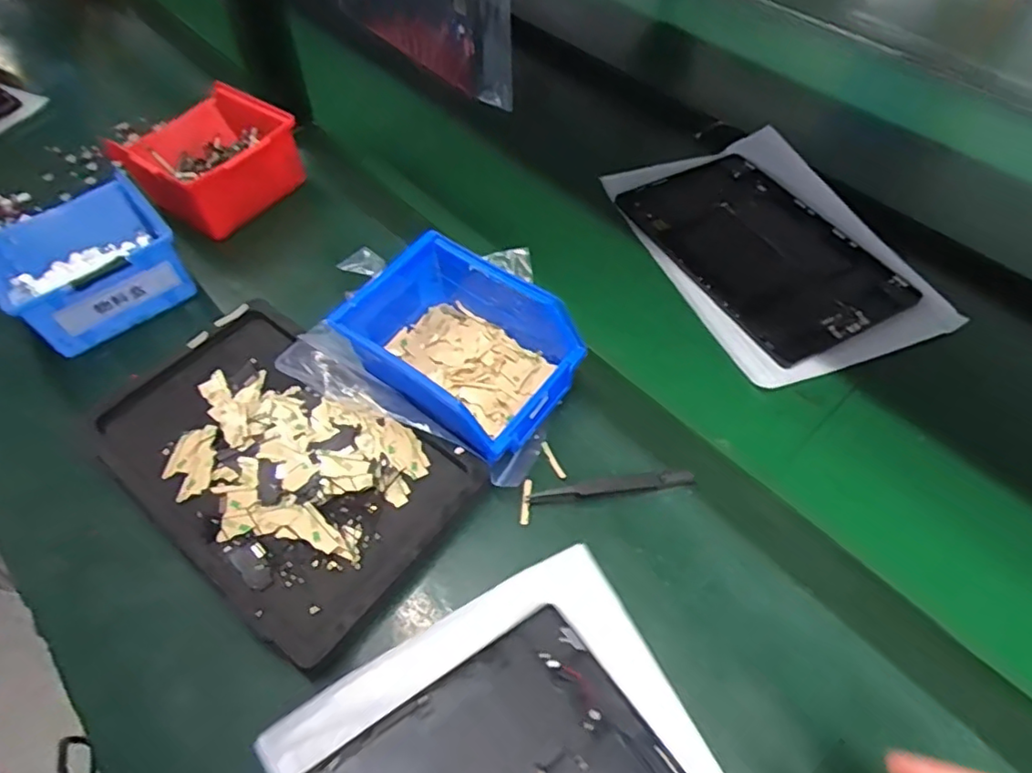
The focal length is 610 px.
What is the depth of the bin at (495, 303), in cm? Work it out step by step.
Edges: (369, 280), (549, 416)
Real span across the line of sight ~ 15.8 cm
Apparent span = sqrt((549 - 369)**2 + (416 - 280)**2) = 226 px
Depth = focal length * real span / apparent span = 610 * 15.8 / 226 = 42.6 cm
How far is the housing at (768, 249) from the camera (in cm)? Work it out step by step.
Edges: (617, 197), (920, 298)
Real span across the line of sight ~ 29.0 cm
Apparent span = sqrt((920 - 617)**2 + (298 - 197)**2) = 319 px
Depth = focal length * real span / apparent span = 610 * 29.0 / 319 = 55.5 cm
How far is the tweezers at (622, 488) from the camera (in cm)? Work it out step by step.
Edges: (530, 495), (693, 476)
Real span across the line of sight ~ 10.6 cm
Apparent span = sqrt((693 - 530)**2 + (495 - 476)**2) = 164 px
Depth = focal length * real span / apparent span = 610 * 10.6 / 164 = 39.4 cm
